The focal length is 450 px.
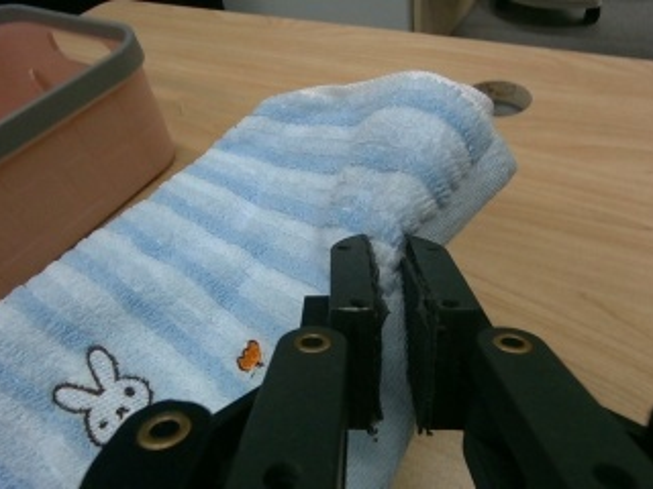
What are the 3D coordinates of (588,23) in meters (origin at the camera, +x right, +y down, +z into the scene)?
(0.915, -0.773, 1.495)

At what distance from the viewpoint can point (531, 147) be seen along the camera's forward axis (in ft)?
0.92

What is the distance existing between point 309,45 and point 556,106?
0.776ft

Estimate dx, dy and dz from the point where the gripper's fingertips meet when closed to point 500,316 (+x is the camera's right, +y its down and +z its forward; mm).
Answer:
(69, 28, 94)

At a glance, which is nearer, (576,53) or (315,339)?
(315,339)

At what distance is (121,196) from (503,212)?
9.58 inches

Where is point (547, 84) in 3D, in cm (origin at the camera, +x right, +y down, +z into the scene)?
(16.7, -12.0, 32.5)

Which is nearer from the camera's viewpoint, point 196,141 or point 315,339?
point 315,339

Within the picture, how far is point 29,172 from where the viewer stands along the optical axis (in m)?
0.24

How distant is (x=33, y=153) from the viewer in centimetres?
24.2

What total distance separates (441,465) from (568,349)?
7.6 cm

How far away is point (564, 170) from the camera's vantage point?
26.3 cm

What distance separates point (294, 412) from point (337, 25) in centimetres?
46.4

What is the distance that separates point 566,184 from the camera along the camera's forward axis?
25.5cm

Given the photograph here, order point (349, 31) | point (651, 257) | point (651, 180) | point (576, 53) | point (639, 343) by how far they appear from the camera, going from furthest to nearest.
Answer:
point (349, 31) → point (576, 53) → point (651, 180) → point (651, 257) → point (639, 343)

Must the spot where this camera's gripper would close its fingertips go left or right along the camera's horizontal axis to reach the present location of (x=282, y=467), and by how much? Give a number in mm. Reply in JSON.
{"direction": "left", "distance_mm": 19}

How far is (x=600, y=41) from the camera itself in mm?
1408

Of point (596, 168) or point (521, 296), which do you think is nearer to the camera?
point (521, 296)

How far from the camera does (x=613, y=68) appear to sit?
32.6cm

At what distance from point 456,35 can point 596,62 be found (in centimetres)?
142.1

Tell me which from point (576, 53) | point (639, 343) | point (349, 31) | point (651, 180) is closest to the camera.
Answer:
point (639, 343)

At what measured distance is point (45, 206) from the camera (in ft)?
0.85

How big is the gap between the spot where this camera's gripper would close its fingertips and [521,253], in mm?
146

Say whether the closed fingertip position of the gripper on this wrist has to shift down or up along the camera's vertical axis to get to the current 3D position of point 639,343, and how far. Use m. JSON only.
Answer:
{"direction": "down", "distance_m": 0.037}

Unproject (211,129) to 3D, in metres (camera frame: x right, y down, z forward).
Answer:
(-0.091, -0.091, 0.356)

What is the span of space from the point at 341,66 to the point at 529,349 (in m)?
0.37

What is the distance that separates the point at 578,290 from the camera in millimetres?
208
